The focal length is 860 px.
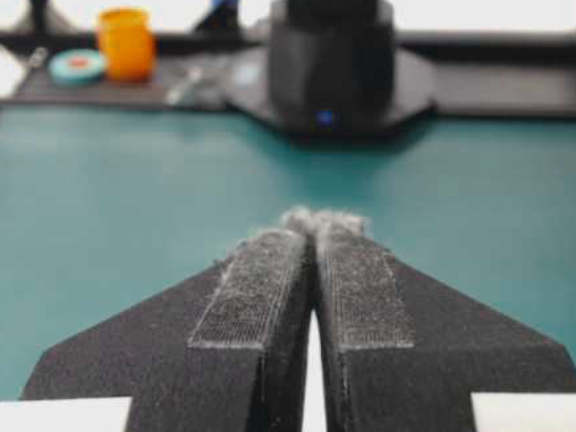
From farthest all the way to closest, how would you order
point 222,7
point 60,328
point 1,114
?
point 222,7
point 1,114
point 60,328

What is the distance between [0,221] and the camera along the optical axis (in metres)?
0.691

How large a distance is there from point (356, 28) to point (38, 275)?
1.115ft

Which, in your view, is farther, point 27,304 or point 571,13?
point 571,13

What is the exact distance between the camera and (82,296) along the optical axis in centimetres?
60.7

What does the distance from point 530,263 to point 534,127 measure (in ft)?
0.738

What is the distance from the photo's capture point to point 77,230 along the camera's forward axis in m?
0.678

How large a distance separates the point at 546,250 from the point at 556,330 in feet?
0.307

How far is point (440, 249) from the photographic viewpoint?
2.119ft

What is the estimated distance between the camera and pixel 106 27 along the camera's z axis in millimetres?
882

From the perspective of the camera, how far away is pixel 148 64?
91.3 centimetres

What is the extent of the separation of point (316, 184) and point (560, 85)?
1.052 ft

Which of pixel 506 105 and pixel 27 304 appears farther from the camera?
pixel 506 105

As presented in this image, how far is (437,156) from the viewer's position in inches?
30.11

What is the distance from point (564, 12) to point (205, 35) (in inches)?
18.09

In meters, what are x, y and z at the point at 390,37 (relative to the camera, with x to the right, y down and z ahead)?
(0.094, -0.163, 0.780)

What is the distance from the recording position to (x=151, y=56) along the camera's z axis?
91.7cm

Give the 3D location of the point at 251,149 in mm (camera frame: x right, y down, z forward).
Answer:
(-33, -60, 780)

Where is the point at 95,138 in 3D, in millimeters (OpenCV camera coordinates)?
(-178, -72, 804)

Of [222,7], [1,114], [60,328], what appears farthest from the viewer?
[222,7]

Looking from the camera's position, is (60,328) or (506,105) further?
(506,105)

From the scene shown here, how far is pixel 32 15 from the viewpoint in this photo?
1036 mm

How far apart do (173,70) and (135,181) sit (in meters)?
0.225
